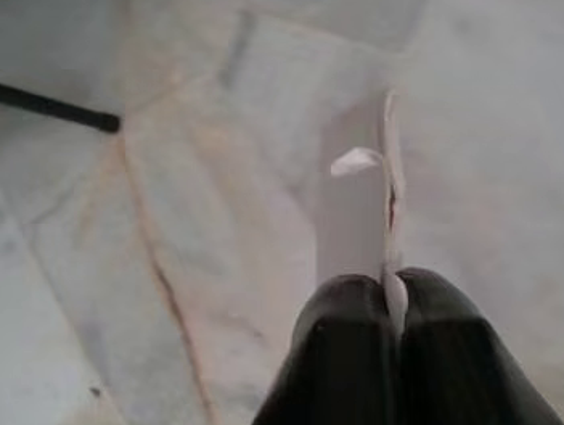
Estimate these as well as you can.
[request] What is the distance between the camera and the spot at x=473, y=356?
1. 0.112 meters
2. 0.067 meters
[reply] 2
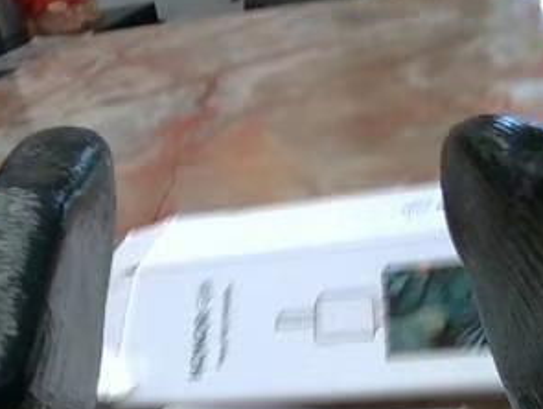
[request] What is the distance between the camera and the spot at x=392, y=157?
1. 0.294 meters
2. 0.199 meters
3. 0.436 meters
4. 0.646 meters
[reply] 3
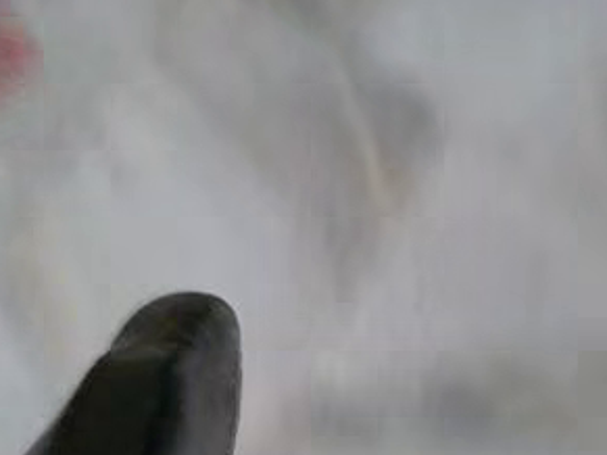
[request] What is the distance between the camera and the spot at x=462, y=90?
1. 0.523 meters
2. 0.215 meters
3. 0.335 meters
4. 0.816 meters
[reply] 4
